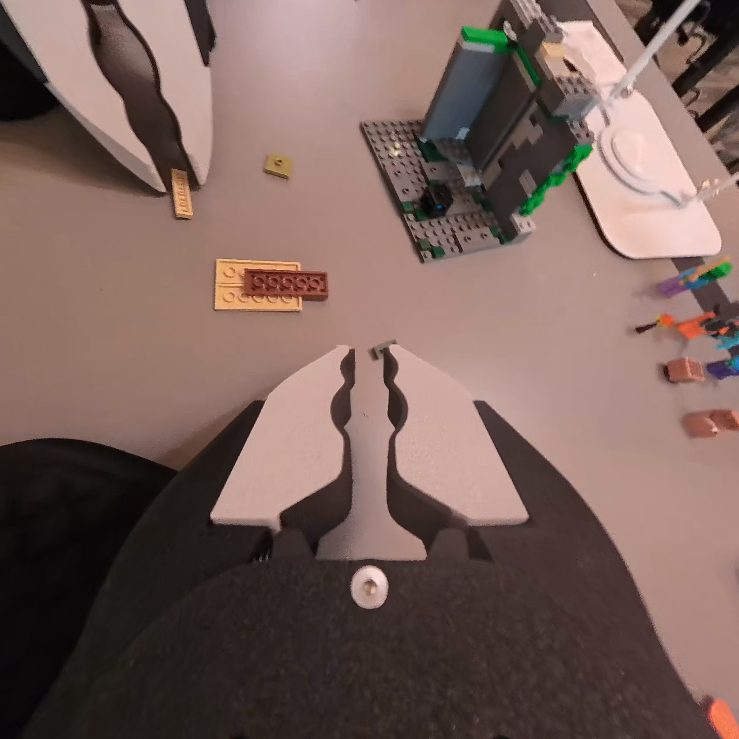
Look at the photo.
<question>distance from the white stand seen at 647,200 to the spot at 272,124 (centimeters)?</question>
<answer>36 cm</answer>
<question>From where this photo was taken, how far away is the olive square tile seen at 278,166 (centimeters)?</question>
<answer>21 cm</answer>
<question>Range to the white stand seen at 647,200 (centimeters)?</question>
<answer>31 cm</answer>
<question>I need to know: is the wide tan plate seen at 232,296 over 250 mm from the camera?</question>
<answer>No</answer>
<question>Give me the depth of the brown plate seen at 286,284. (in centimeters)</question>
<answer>19 cm</answer>
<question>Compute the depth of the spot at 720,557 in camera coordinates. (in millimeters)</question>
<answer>217 mm</answer>
